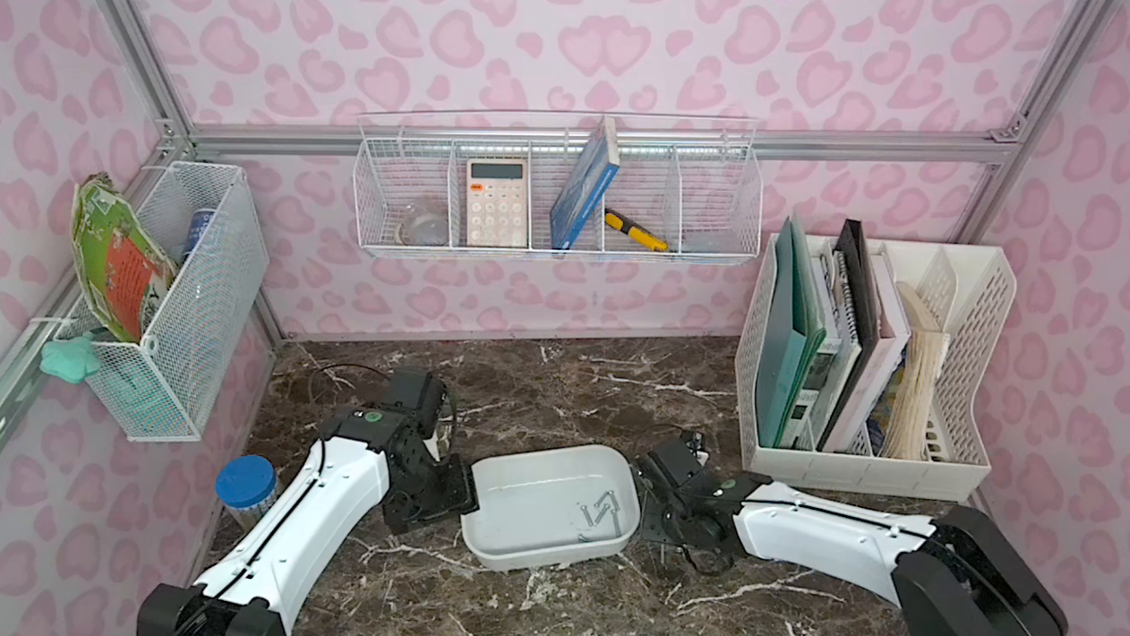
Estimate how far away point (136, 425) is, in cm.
79.8
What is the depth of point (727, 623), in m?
0.894
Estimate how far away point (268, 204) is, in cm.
107.2
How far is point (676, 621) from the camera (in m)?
0.896
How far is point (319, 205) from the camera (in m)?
1.071
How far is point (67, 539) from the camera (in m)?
0.768
